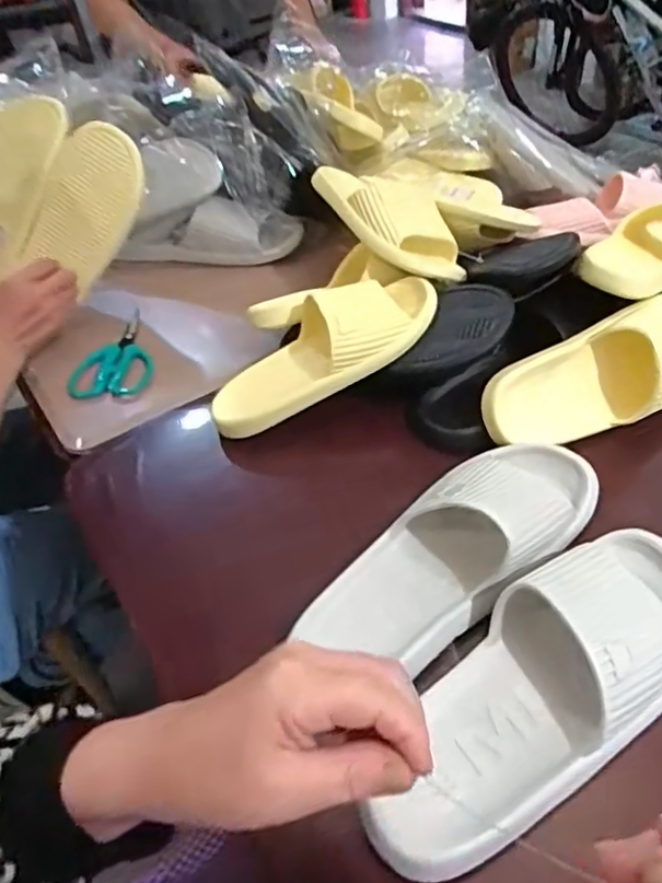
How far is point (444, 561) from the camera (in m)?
0.47
